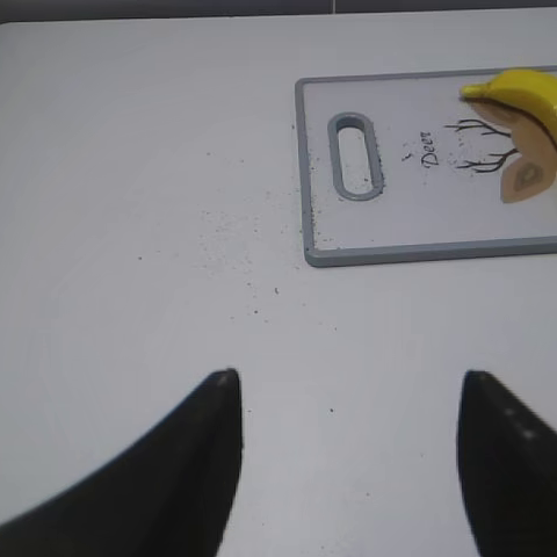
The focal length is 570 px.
Prompt: If the end effector should aim straight at the banana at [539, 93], what in-plane move is needed in cm? Positive means right and up.
Response: [16.1, 3.7]

Prompt: How far laterally do the gripper fingers have to travel to be aligned with the board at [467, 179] in cm? Use signs: + is right.
Response: 9.8

Prompt: how much further forward from the jaw tips to the banana
In cm, please.
Response: 39.5

Prompt: What distance along the pointing axis separates the jaws from the board in cm?
Response: 35.1

